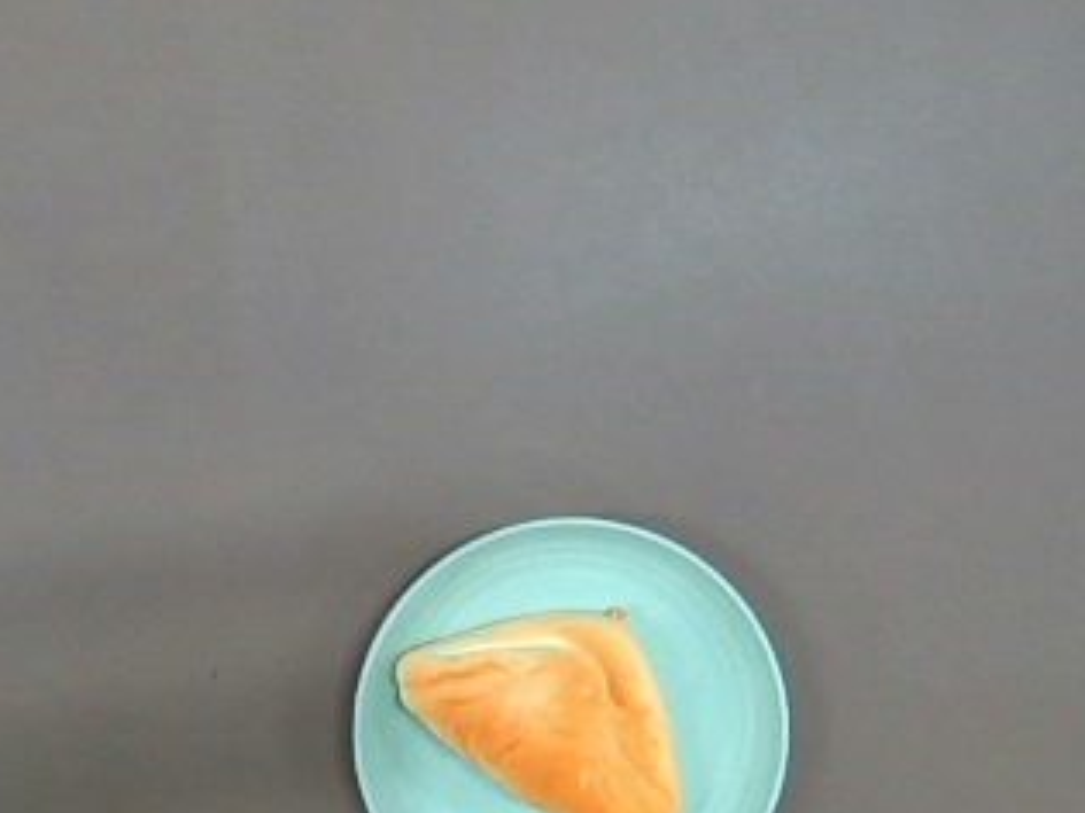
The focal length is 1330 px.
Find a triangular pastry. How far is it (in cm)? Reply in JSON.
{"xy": [549, 721], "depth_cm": 59.4}
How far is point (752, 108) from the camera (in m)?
0.630
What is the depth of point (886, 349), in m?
0.633
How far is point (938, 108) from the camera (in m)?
0.631
